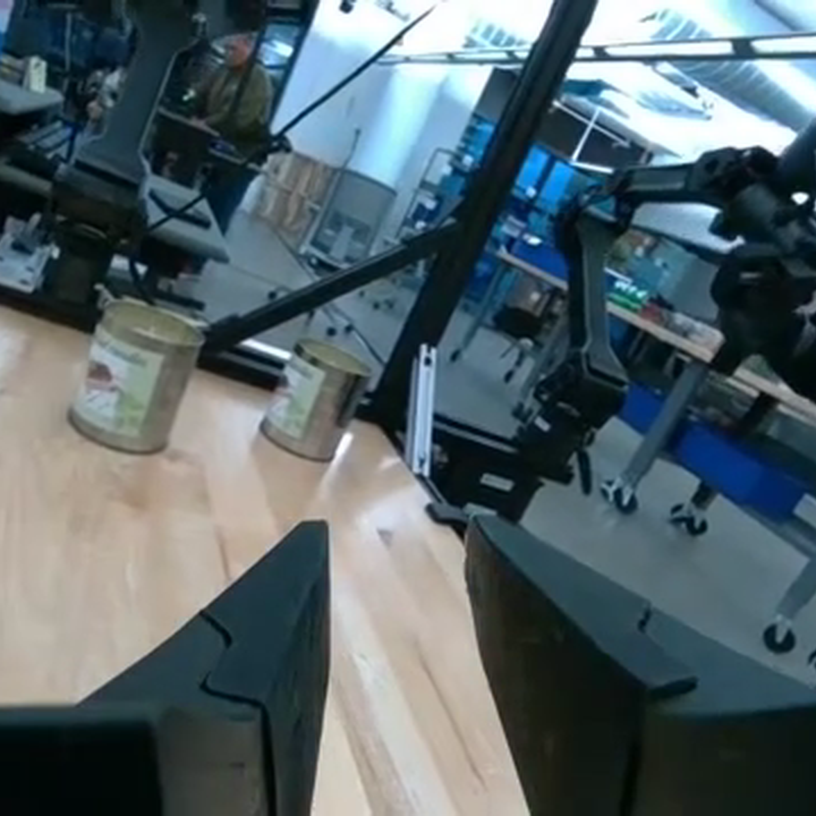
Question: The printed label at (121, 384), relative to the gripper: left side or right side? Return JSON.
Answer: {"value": "left"}

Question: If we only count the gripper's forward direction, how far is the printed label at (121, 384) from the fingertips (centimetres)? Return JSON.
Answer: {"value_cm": 38.9}

